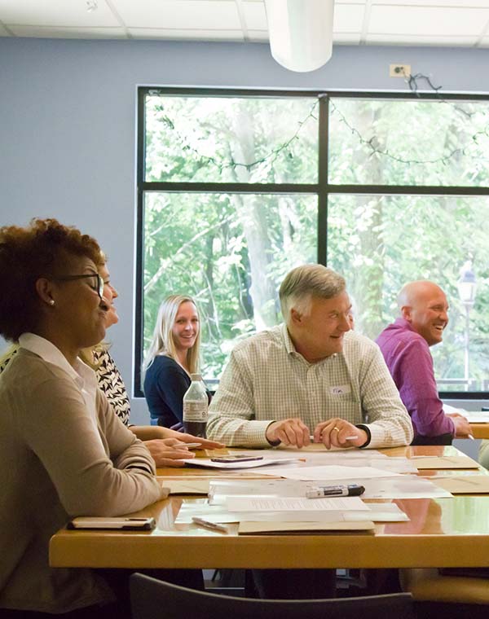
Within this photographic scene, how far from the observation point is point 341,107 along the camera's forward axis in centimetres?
624

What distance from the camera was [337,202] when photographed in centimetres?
626

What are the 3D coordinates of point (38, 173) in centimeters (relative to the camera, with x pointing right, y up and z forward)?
(-149, 99, 611)

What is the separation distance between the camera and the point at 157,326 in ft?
15.2

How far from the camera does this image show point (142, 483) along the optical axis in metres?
1.72

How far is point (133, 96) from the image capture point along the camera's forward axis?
241 inches

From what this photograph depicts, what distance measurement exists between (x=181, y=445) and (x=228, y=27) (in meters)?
4.01

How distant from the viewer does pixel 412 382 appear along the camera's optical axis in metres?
3.57

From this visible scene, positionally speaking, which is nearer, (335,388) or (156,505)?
(156,505)

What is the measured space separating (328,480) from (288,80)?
15.2 feet

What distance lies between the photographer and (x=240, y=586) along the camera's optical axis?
3.55 meters

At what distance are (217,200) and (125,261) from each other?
81cm

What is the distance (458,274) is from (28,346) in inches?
196

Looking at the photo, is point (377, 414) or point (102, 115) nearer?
point (377, 414)

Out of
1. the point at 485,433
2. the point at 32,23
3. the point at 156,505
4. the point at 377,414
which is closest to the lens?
the point at 156,505

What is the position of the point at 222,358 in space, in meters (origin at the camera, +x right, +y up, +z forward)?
(-0.16, -0.37, 6.28)

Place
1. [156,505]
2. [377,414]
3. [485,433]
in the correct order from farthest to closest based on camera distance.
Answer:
[485,433], [377,414], [156,505]

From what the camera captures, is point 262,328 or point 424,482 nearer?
point 424,482

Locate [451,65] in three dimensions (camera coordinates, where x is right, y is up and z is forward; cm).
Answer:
(151, 177, 614)

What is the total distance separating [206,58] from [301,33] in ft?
5.75

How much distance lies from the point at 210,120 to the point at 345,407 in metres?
3.82

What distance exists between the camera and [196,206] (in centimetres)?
625

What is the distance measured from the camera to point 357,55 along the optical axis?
611 cm
